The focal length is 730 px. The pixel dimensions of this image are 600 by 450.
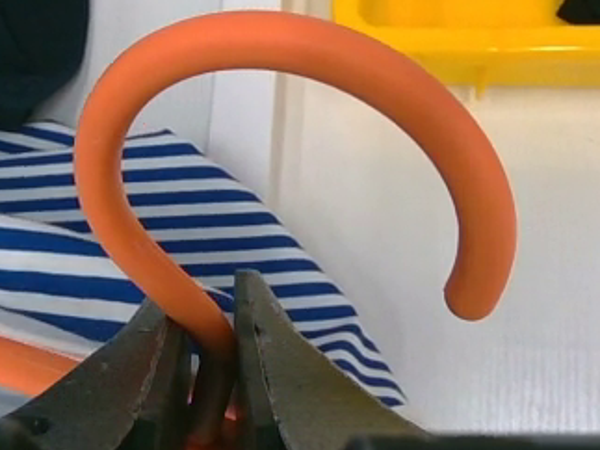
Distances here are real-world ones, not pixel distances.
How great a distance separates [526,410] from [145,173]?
180 millimetres

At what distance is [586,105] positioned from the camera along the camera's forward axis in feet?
1.095

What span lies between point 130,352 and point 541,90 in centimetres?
28.4

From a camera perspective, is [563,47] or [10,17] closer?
[563,47]

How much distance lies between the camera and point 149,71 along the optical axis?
0.087 meters

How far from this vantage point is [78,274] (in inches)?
7.18

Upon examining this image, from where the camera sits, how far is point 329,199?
0.332m

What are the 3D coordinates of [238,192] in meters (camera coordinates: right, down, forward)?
(-0.025, -0.013, 0.291)

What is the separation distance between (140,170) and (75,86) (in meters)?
0.094

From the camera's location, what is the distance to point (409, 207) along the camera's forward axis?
1.079ft

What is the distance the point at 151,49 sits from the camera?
87 mm

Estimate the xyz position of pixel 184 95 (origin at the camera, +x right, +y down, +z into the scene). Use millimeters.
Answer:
(-57, -63, 351)

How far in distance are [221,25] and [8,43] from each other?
30.5cm

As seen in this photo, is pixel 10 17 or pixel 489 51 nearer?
pixel 489 51

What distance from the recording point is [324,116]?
0.343 metres

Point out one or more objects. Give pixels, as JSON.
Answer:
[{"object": "hanger", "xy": [270, 34]}]

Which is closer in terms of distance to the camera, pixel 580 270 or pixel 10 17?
pixel 580 270

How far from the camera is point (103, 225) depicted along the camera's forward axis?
10.3 cm
